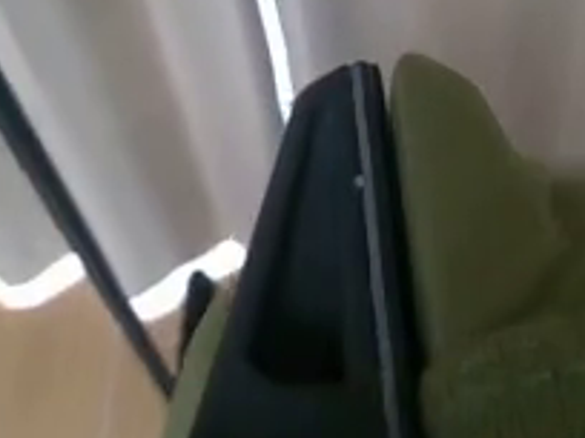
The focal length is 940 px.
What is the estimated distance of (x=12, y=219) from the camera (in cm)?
114.9

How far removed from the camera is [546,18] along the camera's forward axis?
79.7cm

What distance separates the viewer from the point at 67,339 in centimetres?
124.6

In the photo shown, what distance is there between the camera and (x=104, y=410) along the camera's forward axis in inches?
47.03

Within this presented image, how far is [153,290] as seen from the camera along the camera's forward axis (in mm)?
1247

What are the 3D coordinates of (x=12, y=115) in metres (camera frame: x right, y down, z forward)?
(-0.185, -0.070, 0.624)

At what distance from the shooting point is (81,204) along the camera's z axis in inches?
40.68

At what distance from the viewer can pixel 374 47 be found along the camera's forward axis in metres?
0.853

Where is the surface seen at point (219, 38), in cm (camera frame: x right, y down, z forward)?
(-6.3, -15.9, 81.3)

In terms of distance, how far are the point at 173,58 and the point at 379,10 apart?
0.210 metres

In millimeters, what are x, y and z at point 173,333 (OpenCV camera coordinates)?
(-151, 145, 1229)

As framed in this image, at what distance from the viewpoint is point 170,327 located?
1235mm

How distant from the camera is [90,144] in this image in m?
0.958

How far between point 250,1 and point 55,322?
650mm
